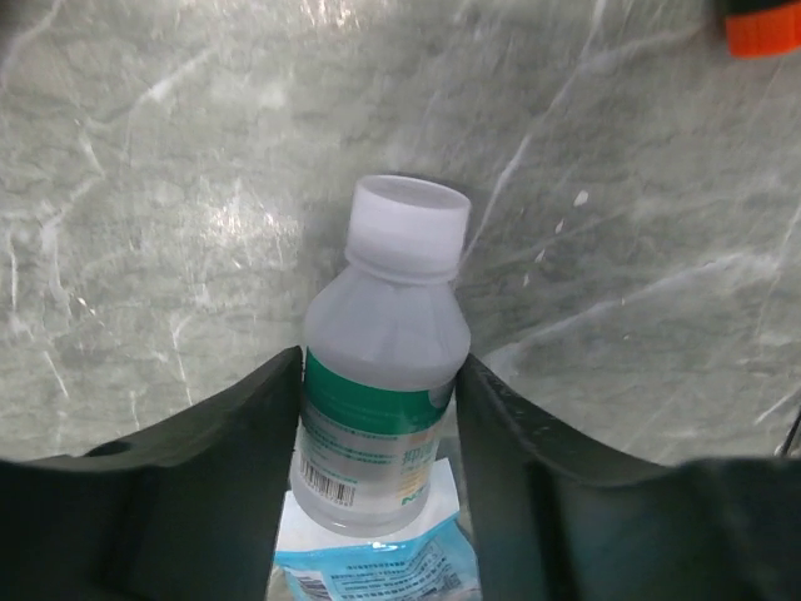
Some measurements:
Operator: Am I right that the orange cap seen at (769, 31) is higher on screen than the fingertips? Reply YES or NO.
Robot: YES
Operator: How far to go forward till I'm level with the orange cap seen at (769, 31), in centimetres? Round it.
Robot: 3cm
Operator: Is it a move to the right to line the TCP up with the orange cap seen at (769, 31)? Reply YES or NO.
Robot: YES
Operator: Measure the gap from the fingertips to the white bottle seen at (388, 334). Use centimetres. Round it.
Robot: 3cm
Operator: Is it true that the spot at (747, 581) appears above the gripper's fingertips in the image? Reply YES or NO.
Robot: NO
